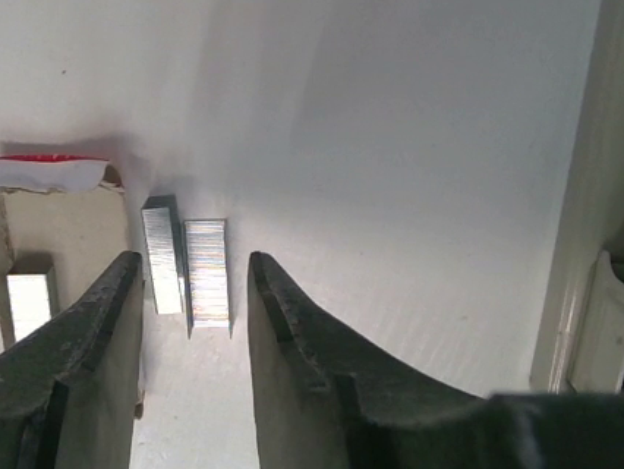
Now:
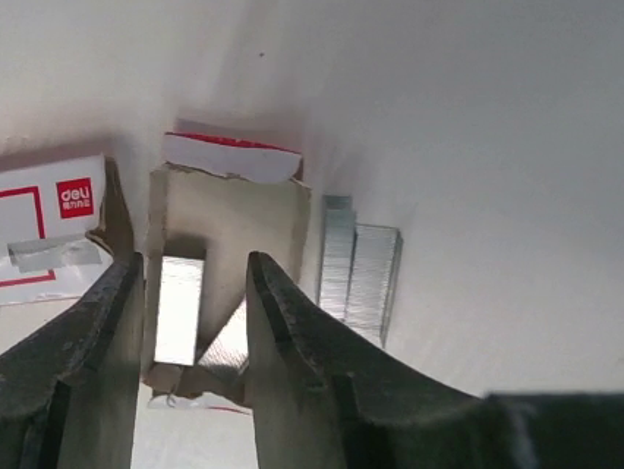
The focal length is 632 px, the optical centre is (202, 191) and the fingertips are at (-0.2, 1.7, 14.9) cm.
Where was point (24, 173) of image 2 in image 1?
out of view
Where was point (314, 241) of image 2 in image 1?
[139, 242]
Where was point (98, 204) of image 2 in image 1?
out of view
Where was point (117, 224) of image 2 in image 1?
out of view
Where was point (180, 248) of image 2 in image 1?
[28, 265]
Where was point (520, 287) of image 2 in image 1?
[353, 261]
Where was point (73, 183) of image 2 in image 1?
out of view
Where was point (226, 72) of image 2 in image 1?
[35, 93]
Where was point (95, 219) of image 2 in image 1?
out of view
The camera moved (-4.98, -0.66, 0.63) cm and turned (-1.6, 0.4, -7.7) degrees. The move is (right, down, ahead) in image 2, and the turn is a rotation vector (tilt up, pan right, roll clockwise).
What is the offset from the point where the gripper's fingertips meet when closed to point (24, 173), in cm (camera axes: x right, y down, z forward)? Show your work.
In image 1: out of view, so can't triangulate
Estimated depth ≈ 17.1 cm
Right of the camera = (x - centre x) · depth / focal length = (24 - 202) · 17.1 / 632 = -4.8 cm
Down from the camera = (y - centre y) · depth / focal length = (173 - 191) · 17.1 / 632 = -0.5 cm
From the fingertips = (right, down, depth) - fingertips = (-4.8, -0.5, 17.1) - (-0.2, 1.7, 14.9) = (-4.6, -2.2, 2.2) cm
Between the fingers? no
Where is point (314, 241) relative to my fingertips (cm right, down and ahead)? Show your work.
In image 1: (139, 242)
Lens distortion: small
Corrected for the turn = (139, 242) rotated by (1.6, -0.4, 7.7) degrees = (130, 215)
Disparity in x = 130 - 314 = -184 px
Pixels from centre = 130 - 202 = -72 px
Depth = (focal length · move right - pixels from centre · move ahead) / disparity = (632 · (-4.98) - (-72) · 0.63) / (-184) = (-3147.36 - (-45.36)) / (-184) = -3102 / (-184) = 16.9 cm
Right of the camera = (x - centre x) · depth / focal length = (314 - 202) · 16.9 / 632 = 3.0 cm
Down from the camera = (y - centre y) · depth / focal length = (241 - 191) · 16.9 / 632 = 1.3 cm
From the fingertips = (right, down, depth) - fingertips = (3.0, 1.3, 16.9) - (-0.2, 1.7, 14.9) = (3.2, -0.4, 2.0) cm
Between the fingers? maybe
